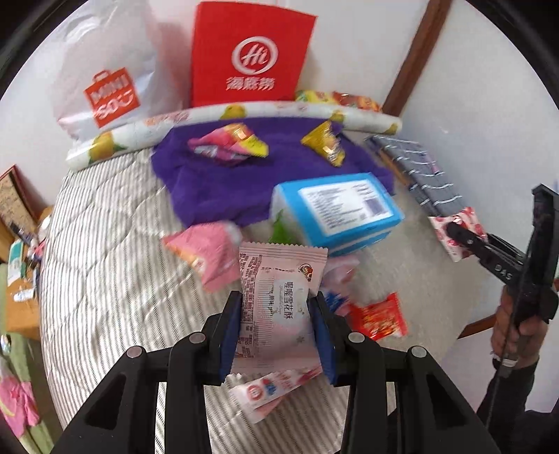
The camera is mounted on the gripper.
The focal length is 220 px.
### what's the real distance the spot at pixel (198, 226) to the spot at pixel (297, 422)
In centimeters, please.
around 22.0 cm

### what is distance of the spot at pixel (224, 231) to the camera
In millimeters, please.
around 190 mm

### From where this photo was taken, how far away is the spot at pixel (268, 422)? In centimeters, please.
around 15.3 cm

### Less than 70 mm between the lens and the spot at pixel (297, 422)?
nope

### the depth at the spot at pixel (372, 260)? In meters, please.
around 0.273 m

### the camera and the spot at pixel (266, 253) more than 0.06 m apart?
yep

